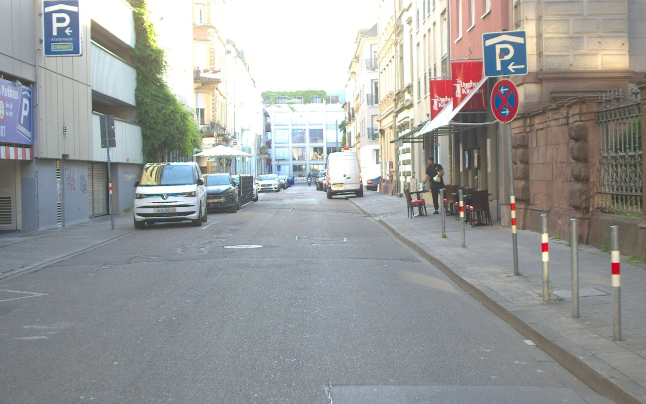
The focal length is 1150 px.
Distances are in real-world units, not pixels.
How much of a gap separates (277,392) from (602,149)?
1230 centimetres

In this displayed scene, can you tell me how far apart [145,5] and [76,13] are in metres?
17.8

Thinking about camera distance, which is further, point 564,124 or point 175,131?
point 175,131

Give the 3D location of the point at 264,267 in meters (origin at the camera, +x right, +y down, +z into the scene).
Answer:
(-0.86, 1.06, 17.57)

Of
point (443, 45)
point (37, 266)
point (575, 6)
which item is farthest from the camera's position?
point (443, 45)

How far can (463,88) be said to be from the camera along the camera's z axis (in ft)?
111

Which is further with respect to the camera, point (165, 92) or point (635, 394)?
point (165, 92)

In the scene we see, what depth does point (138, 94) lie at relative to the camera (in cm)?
4636

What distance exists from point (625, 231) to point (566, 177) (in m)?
4.47

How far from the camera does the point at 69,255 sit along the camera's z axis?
2217 cm

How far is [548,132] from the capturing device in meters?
23.4

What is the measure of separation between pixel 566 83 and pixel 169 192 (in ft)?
42.0

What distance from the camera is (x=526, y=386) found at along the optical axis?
820cm

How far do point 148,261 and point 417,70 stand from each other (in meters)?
34.6

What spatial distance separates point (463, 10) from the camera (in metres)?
35.2

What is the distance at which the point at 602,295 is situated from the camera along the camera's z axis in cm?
1268

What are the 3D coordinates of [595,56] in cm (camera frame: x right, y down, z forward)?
(573, -294, 2408)

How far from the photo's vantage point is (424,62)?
4927cm

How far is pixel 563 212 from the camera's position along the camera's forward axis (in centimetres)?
2180

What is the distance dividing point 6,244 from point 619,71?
13.2 meters

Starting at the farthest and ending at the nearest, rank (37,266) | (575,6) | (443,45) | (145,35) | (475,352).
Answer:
(145,35) > (443,45) > (575,6) > (37,266) > (475,352)

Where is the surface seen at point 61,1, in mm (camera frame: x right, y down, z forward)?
(-6947, -5211, 30872)

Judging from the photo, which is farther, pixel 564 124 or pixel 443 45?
pixel 443 45
